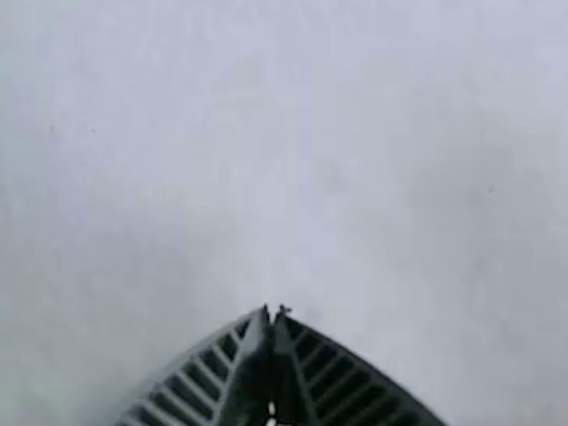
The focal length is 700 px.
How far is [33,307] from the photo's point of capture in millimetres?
156

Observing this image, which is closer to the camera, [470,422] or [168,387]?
[168,387]

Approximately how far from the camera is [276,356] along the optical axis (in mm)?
118

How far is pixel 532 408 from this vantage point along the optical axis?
0.152 metres

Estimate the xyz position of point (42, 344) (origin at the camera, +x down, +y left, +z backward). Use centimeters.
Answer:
(2.8, 5.2, -15.5)

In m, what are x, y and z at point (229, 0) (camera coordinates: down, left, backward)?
(-0.052, 0.013, -0.172)

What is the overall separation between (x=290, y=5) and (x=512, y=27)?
0.180 feet

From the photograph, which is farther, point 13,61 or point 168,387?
point 13,61

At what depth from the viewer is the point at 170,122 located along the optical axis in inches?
6.51

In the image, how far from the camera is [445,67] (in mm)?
168

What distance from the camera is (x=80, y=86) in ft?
0.548

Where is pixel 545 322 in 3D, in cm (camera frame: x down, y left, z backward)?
(2.5, -5.8, -15.5)

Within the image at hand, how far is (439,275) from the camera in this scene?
158 mm

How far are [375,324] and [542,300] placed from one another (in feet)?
0.125

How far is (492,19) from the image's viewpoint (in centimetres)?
17.1

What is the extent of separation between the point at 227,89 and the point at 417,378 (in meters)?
0.079

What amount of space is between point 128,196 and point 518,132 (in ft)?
0.303

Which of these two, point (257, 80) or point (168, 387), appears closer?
point (168, 387)

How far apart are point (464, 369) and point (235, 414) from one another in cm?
6.8

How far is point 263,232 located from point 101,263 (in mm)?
37

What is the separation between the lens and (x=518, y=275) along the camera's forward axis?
15.8 cm
